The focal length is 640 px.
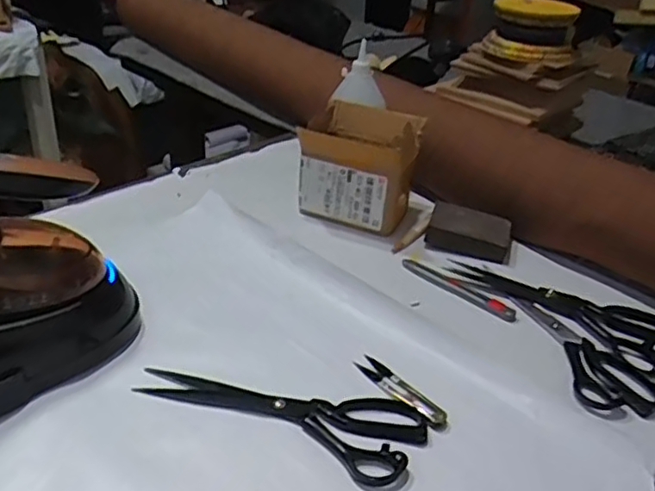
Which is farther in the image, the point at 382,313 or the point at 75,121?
the point at 75,121

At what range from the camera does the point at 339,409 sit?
1.749ft

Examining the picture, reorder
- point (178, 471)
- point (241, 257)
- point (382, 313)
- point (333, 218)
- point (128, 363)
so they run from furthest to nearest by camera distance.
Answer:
point (333, 218), point (241, 257), point (382, 313), point (128, 363), point (178, 471)

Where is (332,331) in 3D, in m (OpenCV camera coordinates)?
(0.005, 0.085, 0.632)

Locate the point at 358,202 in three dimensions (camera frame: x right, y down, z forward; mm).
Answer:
(39, -52, 782)

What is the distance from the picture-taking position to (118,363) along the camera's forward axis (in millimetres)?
575

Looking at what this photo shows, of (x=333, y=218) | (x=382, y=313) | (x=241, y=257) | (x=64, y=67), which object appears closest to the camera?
(x=382, y=313)

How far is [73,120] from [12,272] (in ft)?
5.022

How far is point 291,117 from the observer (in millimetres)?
1156

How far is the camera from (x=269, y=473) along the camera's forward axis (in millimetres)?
485

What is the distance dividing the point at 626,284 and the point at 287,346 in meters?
0.399

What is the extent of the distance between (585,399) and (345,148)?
1.218 ft

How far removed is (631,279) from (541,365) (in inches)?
7.87

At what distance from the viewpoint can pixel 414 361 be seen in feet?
1.934

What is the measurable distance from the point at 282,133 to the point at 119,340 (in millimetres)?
603

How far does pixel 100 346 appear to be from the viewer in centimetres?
58.7

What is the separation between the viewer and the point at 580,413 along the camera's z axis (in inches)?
21.50

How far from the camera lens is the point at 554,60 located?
89.8 centimetres

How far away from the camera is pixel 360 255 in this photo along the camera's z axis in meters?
0.721

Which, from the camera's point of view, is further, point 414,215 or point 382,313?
point 414,215

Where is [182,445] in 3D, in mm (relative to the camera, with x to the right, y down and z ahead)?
(-114, 157, 498)

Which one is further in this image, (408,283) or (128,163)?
(128,163)

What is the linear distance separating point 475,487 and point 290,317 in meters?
0.247
